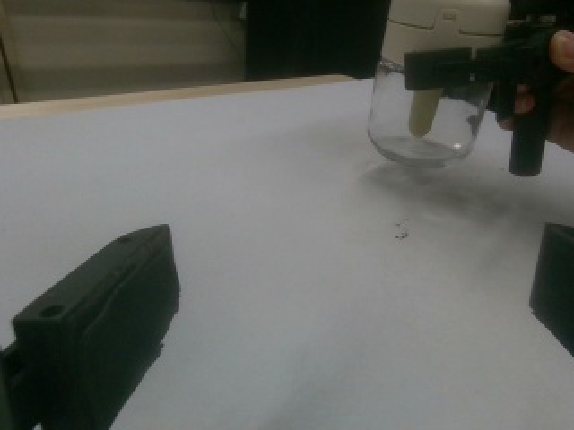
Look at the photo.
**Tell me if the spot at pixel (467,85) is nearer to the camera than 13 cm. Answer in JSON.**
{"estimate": false}

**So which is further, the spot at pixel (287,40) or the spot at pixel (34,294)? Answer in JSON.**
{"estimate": "spot at pixel (287,40)"}

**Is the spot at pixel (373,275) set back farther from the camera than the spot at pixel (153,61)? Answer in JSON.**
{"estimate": false}

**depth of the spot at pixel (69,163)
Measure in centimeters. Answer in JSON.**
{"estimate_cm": 29.2}

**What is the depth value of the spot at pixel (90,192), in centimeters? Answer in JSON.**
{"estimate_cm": 26.5}

